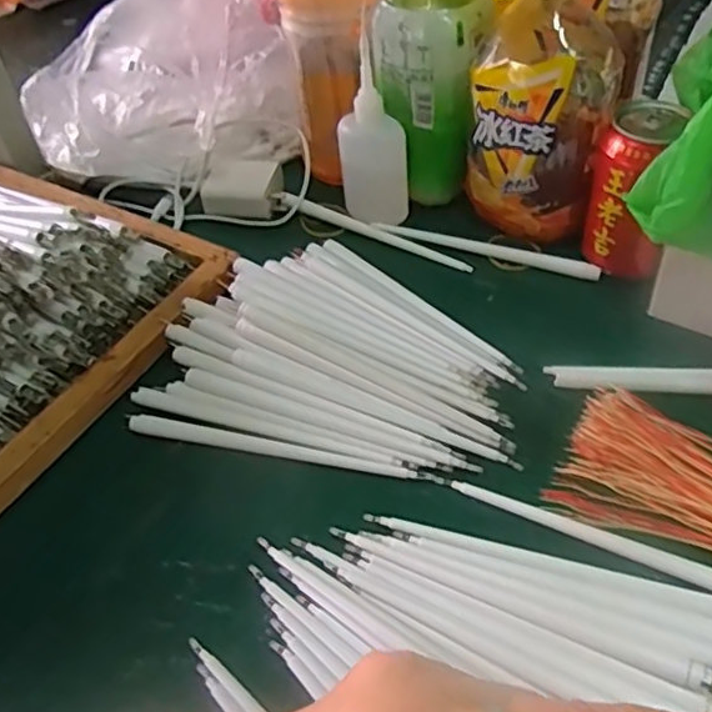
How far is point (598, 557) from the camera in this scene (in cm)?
39.1

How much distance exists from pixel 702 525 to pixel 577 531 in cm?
6.4

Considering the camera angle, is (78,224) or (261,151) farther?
(261,151)

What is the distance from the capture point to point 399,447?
437mm

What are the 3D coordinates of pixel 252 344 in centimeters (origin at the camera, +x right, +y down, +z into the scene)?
(-6.7, -0.8, 47.7)

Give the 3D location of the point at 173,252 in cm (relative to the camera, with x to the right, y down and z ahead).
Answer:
(-14.1, -8.0, 55.8)

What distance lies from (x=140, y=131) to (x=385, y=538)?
46.2 centimetres

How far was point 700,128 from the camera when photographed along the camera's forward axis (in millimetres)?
372

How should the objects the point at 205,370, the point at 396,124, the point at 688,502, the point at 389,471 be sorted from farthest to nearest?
the point at 396,124, the point at 205,370, the point at 389,471, the point at 688,502

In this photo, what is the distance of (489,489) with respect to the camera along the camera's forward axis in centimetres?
42.2

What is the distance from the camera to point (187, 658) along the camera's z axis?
14.49 inches

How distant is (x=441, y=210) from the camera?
23.83 inches

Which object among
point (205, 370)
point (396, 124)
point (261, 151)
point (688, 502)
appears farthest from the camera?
point (261, 151)

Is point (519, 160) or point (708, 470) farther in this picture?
point (519, 160)

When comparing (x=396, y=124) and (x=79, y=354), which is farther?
(x=396, y=124)

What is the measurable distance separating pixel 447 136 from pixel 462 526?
0.995ft

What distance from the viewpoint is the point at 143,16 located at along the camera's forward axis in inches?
23.88

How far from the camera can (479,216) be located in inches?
23.28

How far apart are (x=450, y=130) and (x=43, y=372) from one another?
0.341 metres

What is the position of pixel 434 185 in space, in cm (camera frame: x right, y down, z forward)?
(6.5, -14.1, 59.1)

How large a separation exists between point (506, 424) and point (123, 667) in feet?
0.806

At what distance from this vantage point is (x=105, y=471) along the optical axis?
1.464 ft

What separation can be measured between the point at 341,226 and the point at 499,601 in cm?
33.6
